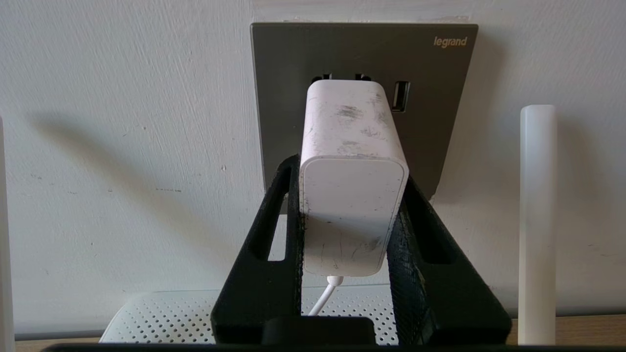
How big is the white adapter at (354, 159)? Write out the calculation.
Real size ≈ 7.4 cm
Edges: (350, 275), (357, 80)
Apparent size = √((357 − 350)² + (275 − 80)²) = 195 px
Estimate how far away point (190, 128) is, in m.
0.150
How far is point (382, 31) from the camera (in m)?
0.123
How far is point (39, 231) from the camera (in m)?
0.179
